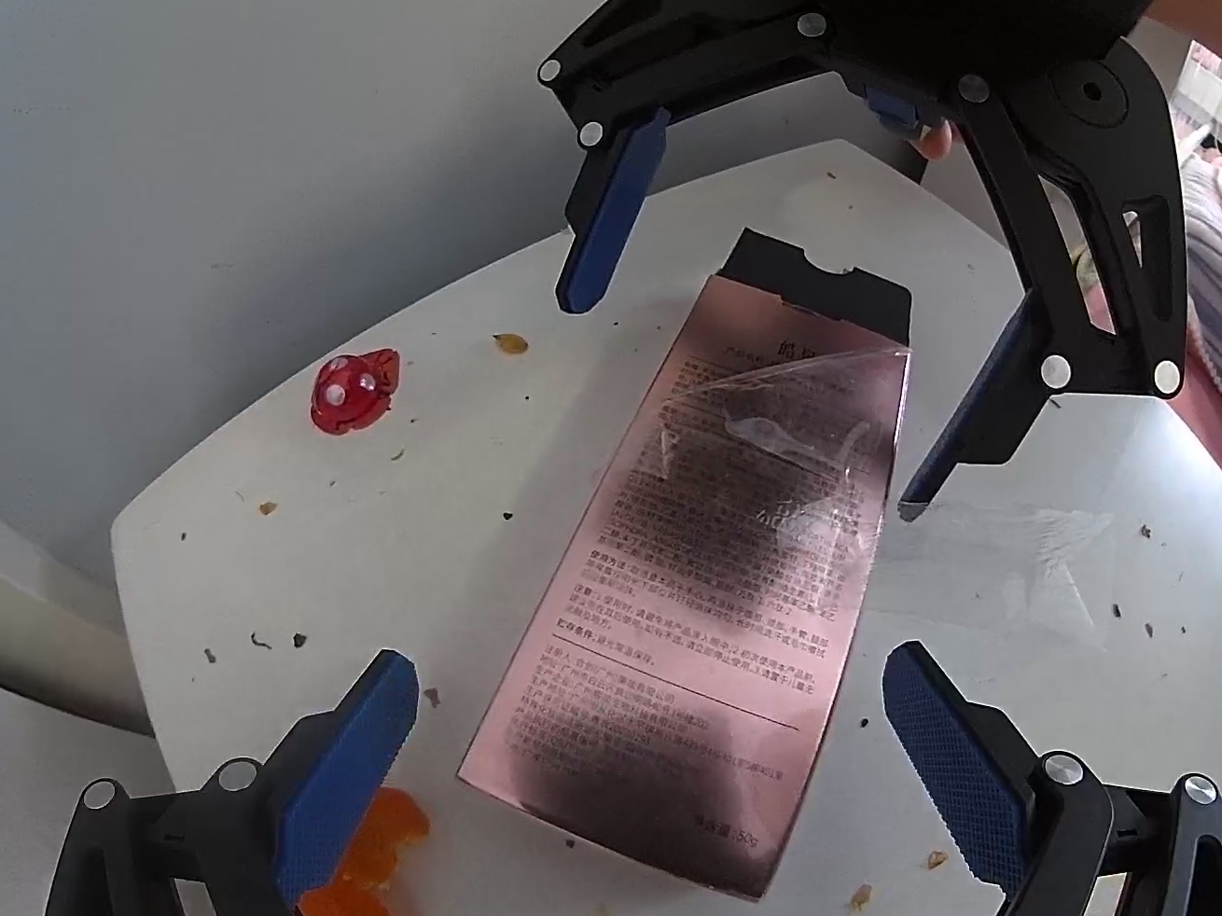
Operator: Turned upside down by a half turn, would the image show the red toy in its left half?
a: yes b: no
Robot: b
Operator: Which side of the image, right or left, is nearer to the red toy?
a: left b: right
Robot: a
